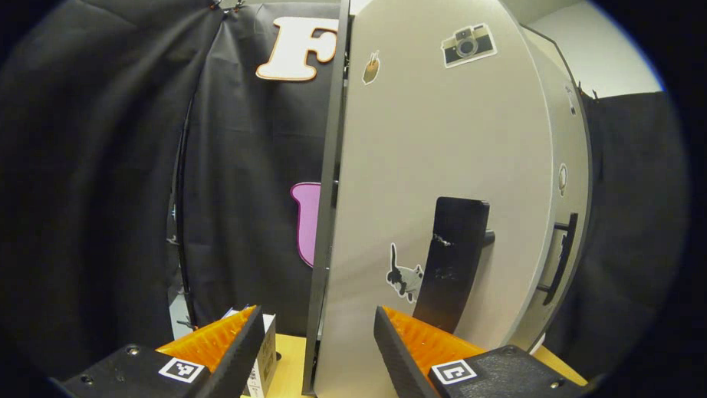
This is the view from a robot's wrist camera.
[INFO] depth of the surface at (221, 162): 61.2 centimetres
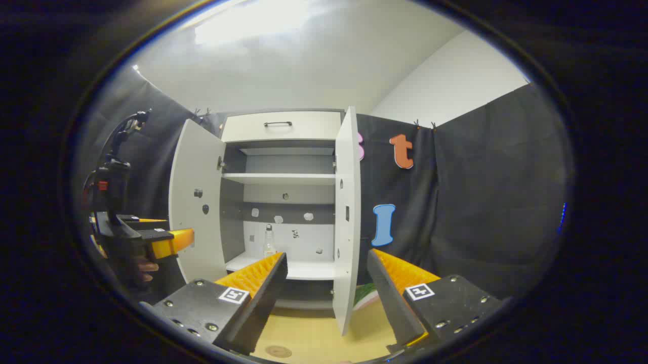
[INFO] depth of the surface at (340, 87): 205.8 centimetres
